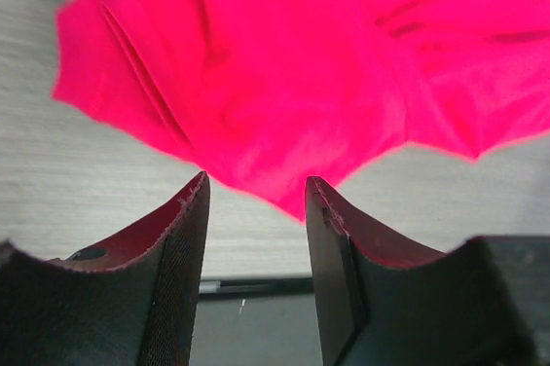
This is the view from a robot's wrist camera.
How far ahead of the fingertips, along the gripper's axis, is the red cloth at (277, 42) in centimeters? Roughly is fine.
9 centimeters
